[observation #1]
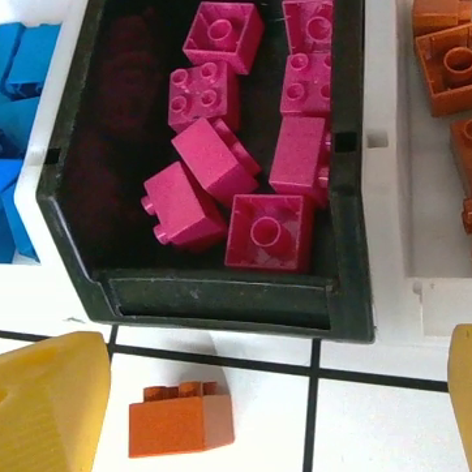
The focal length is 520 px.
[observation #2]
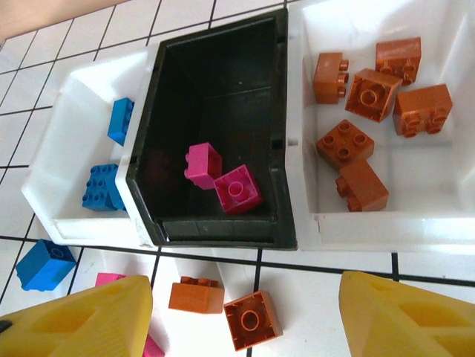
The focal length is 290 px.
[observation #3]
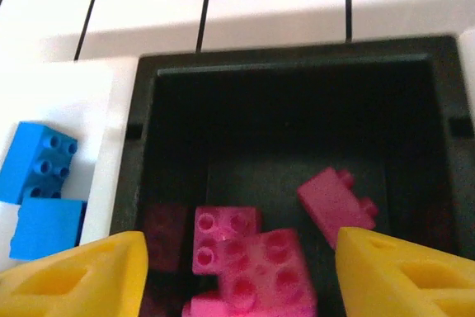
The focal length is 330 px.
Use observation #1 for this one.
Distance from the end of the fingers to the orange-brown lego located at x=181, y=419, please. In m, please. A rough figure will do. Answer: 0.12 m
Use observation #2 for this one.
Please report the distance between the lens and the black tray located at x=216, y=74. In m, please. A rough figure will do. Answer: 0.29 m
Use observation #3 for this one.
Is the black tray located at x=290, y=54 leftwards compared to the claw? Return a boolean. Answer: False
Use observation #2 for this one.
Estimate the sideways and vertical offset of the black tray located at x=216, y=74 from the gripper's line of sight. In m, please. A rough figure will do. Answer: 0.02 m to the left, then 0.04 m up
